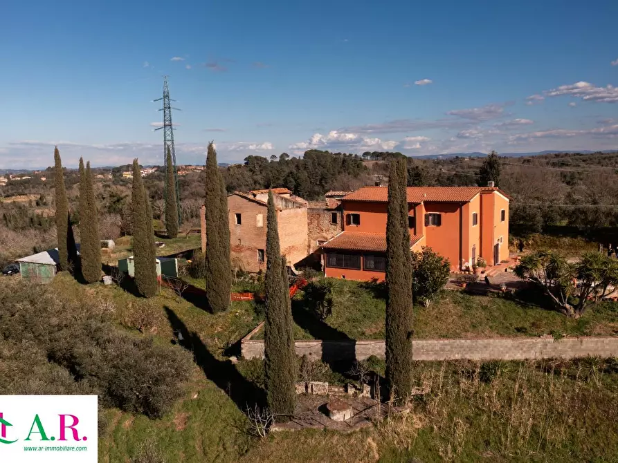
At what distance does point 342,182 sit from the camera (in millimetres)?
61312

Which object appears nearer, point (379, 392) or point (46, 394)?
point (46, 394)

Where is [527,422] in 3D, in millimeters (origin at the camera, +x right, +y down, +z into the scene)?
(7070, 6187, 14414)

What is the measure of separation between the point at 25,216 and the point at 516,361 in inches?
2192

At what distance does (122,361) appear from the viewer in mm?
15922

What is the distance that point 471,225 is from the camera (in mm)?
27141

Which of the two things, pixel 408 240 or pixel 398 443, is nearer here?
pixel 398 443

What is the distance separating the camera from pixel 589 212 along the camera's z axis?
1315 inches

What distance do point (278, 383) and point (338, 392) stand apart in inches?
111

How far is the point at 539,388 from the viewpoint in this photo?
16344 mm

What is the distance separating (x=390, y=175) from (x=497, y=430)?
951cm

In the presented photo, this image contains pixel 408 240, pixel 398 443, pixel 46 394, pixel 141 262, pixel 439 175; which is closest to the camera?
pixel 46 394

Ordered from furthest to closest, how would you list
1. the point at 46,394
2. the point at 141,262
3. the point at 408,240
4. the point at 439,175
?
the point at 439,175
the point at 141,262
the point at 408,240
the point at 46,394

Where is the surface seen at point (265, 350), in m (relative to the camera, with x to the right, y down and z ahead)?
(-1.57, 4.30, 16.05)

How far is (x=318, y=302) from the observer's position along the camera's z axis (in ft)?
73.0

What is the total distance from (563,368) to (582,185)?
41.0m

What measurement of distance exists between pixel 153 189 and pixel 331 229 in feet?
168

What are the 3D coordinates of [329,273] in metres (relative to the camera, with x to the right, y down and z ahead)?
(1.29, 2.61, 27.77)

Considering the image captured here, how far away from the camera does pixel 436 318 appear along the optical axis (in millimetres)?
20906

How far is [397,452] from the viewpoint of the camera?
546 inches

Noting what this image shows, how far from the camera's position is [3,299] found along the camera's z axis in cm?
1764

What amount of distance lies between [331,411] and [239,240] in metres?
16.6

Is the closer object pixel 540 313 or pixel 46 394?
pixel 46 394
